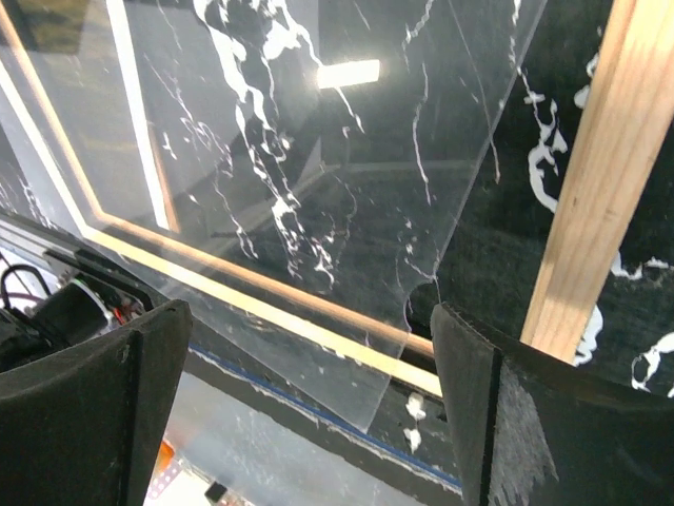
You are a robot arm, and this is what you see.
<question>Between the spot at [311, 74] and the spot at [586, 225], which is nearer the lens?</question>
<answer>spot at [586, 225]</answer>
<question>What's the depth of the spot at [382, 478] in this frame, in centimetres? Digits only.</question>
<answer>37.0</answer>
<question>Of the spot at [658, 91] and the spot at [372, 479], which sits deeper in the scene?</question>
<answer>spot at [372, 479]</answer>
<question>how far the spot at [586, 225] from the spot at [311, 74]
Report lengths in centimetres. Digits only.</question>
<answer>11.3</answer>
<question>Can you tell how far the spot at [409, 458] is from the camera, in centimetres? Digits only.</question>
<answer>32.7</answer>
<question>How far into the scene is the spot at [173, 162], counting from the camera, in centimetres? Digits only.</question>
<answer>26.9</answer>
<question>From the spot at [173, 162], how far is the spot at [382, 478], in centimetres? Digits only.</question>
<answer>29.1</answer>
